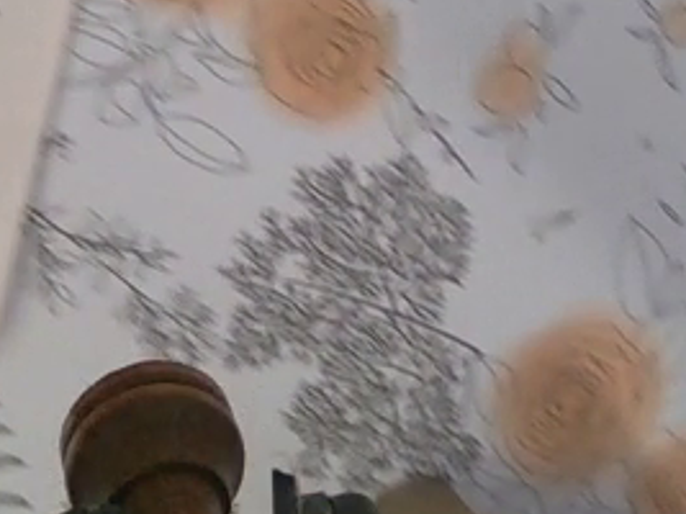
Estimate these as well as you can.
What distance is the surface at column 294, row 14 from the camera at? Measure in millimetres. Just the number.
218
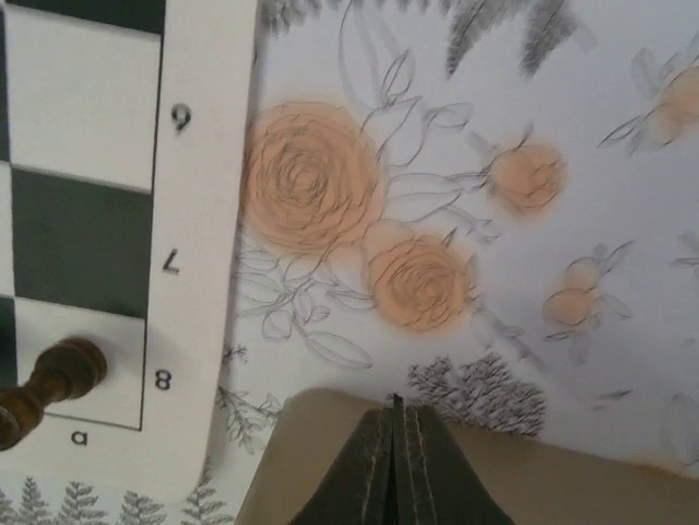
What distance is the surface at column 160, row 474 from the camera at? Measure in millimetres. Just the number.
152
